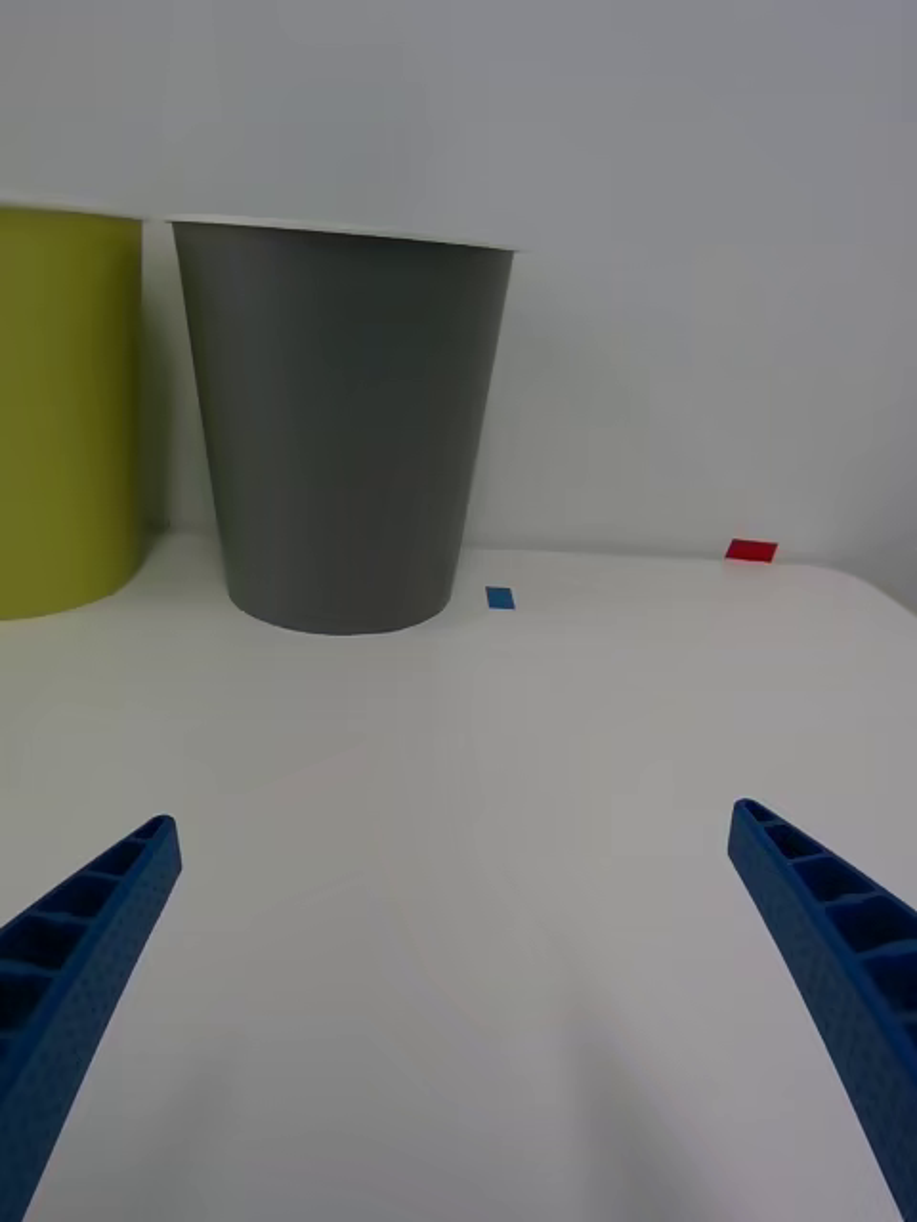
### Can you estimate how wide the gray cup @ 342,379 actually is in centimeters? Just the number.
16.3

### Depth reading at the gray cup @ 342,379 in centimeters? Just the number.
39.1

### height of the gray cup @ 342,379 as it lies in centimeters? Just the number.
22.2

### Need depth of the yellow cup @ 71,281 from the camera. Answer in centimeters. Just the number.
38.7

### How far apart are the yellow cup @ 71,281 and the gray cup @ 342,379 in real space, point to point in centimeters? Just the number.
15.0

